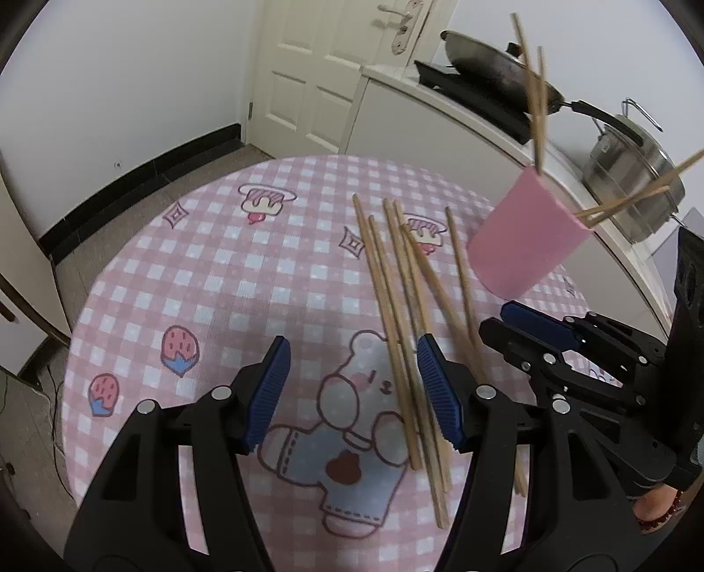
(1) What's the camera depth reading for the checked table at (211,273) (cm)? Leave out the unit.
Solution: 17.1
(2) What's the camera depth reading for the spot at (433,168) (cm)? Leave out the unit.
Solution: 47.3
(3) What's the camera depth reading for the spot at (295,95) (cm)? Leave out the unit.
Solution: 109.2
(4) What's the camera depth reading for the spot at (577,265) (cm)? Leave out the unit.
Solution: 39.0
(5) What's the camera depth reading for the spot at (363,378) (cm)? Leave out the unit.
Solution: 15.8
